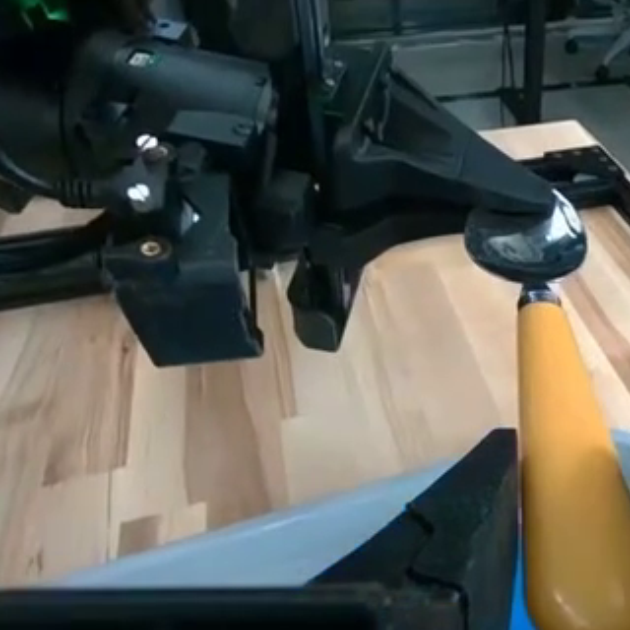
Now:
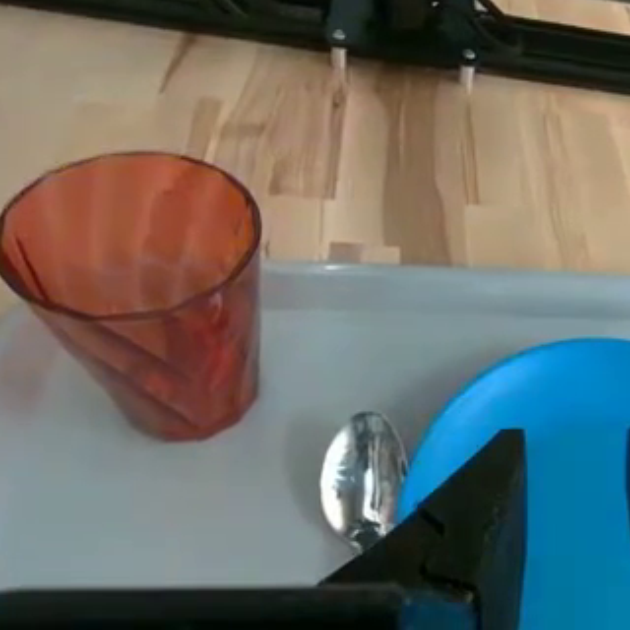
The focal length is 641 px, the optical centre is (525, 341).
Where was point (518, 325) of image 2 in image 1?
hidden
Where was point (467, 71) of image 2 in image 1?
[278, 266]
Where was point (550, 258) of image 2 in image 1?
[386, 453]
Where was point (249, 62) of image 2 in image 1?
[23, 331]
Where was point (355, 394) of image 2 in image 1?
out of view
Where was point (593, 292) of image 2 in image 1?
hidden
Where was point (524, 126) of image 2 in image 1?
hidden
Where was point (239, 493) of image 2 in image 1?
out of view
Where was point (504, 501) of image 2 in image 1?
on the gripper
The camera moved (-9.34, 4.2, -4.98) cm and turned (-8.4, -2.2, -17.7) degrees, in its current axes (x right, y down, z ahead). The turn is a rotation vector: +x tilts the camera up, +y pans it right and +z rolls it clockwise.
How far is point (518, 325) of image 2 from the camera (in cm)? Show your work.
In image 1: hidden, so can't triangulate
Estimated depth ≈ 39.4 cm
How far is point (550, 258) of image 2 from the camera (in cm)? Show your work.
In image 1: (386, 453)
Lens distortion: small
With the camera's turn undone = (386, 453) rotated by (8.4, 2.2, 17.7) degrees = (400, 316)
Parallax in x = 400 − 550 = -150 px
Pixels from centre = 400 − 525 = -125 px
Depth = (focal length × move right − pixels from centre × move ahead) ÷ parallax = (641 × (-9.34) − (-125) × (-4.98)) ÷ (-150) = (-5986.94 − 622.5) ÷ (-150) = -6609.44 ÷ (-150) = 44.1 cm
